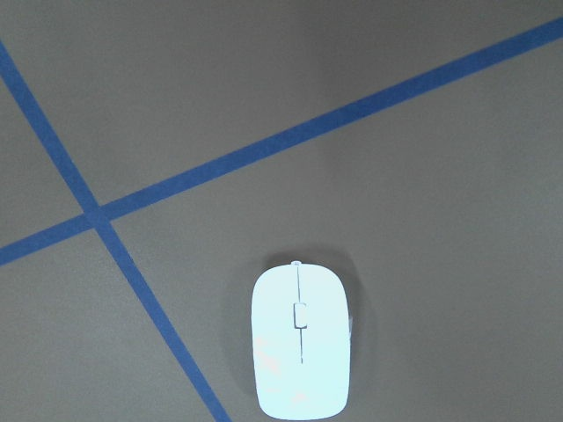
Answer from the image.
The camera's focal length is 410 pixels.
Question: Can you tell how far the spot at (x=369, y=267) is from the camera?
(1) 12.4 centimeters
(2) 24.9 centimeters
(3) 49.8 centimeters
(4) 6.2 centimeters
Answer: (2) 24.9 centimeters

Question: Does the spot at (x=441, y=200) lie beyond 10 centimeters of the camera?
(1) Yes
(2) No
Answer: (1) Yes

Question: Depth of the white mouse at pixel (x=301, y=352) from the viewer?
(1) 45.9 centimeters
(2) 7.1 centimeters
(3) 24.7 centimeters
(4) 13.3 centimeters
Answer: (3) 24.7 centimeters

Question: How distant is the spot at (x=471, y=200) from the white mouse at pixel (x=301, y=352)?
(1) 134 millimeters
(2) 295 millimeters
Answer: (1) 134 millimeters

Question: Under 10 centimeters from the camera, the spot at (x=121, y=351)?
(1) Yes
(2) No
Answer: (2) No

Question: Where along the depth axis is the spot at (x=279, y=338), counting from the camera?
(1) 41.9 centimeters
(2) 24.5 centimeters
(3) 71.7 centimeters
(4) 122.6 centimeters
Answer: (2) 24.5 centimeters

